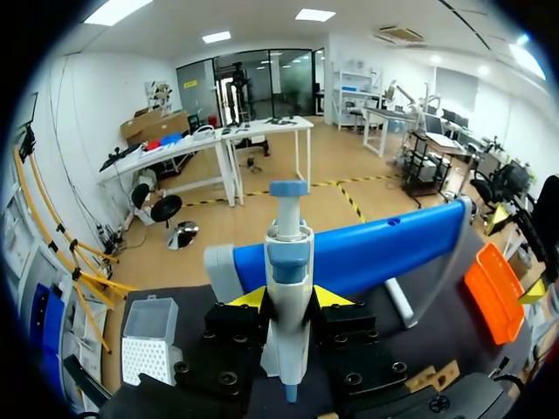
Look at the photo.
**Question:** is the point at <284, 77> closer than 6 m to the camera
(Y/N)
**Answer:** Y

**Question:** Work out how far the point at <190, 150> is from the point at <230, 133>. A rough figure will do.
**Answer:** around 0.4 m

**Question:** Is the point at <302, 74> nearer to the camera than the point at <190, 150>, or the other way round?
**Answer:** the point at <190, 150>

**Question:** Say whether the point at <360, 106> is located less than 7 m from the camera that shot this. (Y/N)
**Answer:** Y

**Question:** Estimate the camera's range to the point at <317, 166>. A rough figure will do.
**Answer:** around 2.4 m

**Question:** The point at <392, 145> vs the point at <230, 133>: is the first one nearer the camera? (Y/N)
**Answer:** N

